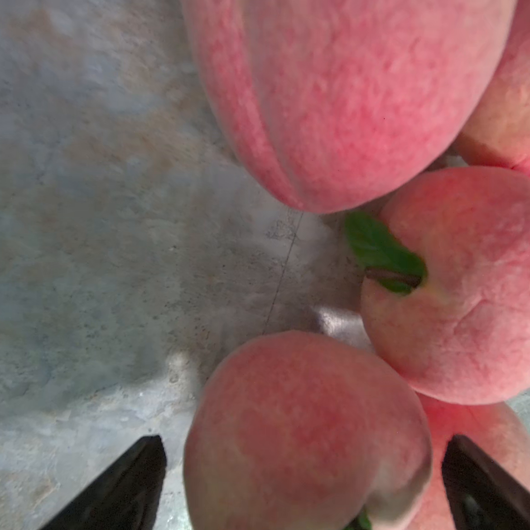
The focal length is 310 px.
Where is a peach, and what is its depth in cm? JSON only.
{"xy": [307, 442], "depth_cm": 7.6}
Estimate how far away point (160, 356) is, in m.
0.121
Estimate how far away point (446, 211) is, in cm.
9.6
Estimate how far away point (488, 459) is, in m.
0.082
